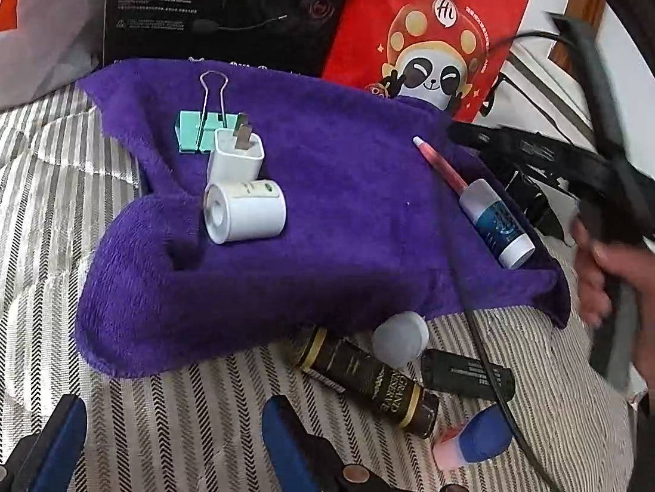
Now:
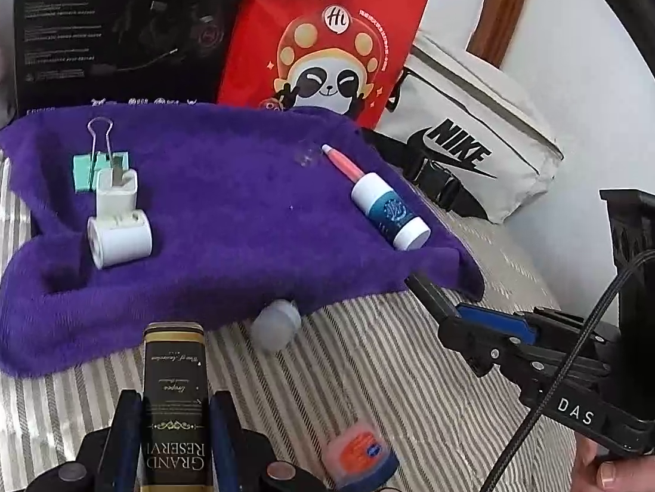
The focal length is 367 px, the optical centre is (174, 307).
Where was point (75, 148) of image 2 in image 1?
[178, 104]
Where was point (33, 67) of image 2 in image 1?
[127, 12]
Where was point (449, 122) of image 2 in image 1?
[539, 135]
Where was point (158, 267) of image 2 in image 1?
[285, 251]
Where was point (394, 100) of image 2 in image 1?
[487, 104]
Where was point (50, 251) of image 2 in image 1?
[166, 213]
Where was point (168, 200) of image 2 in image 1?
[285, 178]
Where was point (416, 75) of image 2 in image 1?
[510, 82]
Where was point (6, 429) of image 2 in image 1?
[95, 442]
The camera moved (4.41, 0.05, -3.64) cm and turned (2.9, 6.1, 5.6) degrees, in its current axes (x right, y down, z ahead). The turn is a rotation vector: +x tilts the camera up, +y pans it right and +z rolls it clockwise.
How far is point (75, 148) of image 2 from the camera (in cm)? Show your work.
In image 1: (178, 104)
Lens distortion: too large to triangulate
Depth by eye ≈ 27.6 cm
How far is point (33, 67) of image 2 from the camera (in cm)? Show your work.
In image 1: (127, 12)
Lens distortion: too large to triangulate
Depth by eye ≈ 26.3 cm
